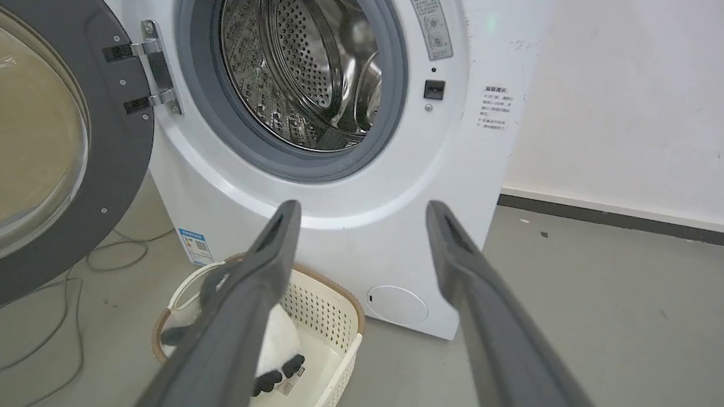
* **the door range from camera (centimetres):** 44
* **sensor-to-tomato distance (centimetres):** Not in frame.
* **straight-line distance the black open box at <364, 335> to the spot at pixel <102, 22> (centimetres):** Not in view.
